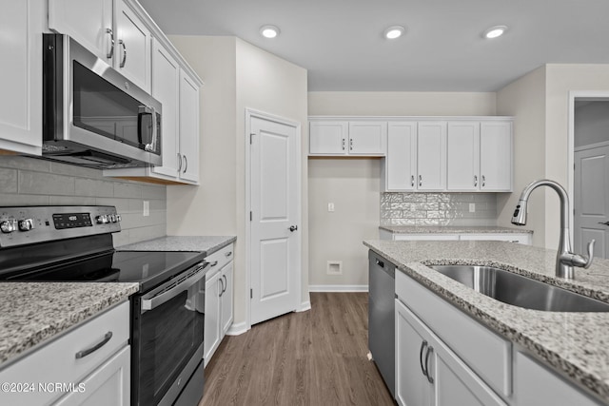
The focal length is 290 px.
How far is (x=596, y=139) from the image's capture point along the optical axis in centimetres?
406

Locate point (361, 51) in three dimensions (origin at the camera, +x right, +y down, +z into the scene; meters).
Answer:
(0.58, -1.55, 3.01)

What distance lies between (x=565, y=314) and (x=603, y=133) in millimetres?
4787

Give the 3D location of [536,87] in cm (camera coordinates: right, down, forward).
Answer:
(267, -134, 340)

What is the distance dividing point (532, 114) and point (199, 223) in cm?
388

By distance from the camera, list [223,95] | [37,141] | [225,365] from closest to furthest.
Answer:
[37,141]
[225,365]
[223,95]

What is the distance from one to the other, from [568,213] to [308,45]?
254cm

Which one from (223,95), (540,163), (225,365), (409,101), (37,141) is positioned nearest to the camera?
(37,141)

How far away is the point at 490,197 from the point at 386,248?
9.59 ft

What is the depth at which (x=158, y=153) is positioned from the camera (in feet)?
5.96

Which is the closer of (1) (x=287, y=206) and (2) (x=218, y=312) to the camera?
(2) (x=218, y=312)

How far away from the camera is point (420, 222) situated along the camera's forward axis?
4.01m

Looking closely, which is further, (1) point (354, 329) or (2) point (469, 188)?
(2) point (469, 188)

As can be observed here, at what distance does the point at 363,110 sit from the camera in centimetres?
404

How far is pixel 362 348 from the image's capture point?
2398mm

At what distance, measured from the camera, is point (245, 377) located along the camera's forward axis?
2.02m

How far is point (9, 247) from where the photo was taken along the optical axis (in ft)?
3.85

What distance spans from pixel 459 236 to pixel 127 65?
3.44 metres

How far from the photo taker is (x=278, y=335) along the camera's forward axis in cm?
264

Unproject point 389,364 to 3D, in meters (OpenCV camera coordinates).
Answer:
(0.50, 0.96, 1.75)

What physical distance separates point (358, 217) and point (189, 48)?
108 inches

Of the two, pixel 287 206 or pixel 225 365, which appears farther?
pixel 287 206

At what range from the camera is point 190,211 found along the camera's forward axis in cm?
272
